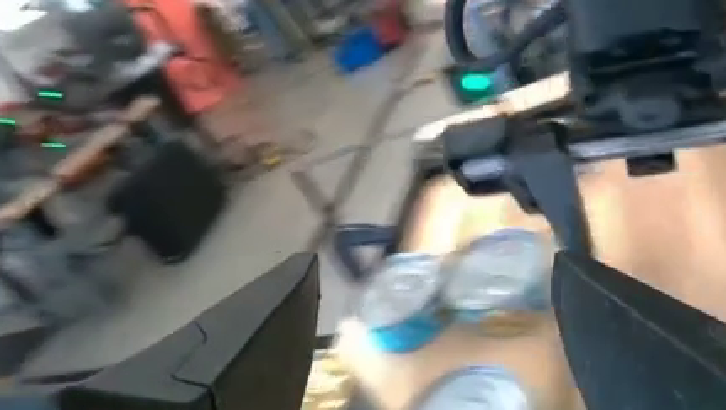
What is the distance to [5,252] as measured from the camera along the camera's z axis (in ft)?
11.621

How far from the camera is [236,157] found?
439.5 centimetres

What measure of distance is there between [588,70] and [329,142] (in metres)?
3.631

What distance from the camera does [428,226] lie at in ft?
2.157

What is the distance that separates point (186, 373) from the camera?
62mm

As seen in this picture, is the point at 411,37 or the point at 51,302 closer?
the point at 51,302

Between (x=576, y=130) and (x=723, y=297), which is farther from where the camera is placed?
(x=723, y=297)

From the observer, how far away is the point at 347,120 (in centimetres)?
396.4

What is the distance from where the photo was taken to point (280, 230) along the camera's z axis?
312.2 cm

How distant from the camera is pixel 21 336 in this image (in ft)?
12.968

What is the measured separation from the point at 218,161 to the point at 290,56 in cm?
140.2

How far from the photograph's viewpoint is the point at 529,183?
22.9cm

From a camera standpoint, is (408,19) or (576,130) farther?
(408,19)

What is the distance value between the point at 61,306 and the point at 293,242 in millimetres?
1829

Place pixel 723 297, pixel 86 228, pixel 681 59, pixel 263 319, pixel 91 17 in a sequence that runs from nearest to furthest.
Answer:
1. pixel 263 319
2. pixel 681 59
3. pixel 723 297
4. pixel 86 228
5. pixel 91 17

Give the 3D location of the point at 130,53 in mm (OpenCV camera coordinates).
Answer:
(-1791, -1173, 4260)

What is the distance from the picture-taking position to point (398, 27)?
485.6 cm

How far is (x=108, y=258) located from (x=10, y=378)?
88.6 centimetres

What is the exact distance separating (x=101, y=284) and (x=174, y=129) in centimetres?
125.9

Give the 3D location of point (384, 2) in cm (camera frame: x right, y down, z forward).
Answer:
(19.9, -181.3, 482.5)

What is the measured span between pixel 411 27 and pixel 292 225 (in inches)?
103.73

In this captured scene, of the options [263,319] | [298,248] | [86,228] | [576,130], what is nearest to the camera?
[263,319]

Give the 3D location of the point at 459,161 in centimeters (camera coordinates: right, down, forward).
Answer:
(4.3, -2.0, 24.4)
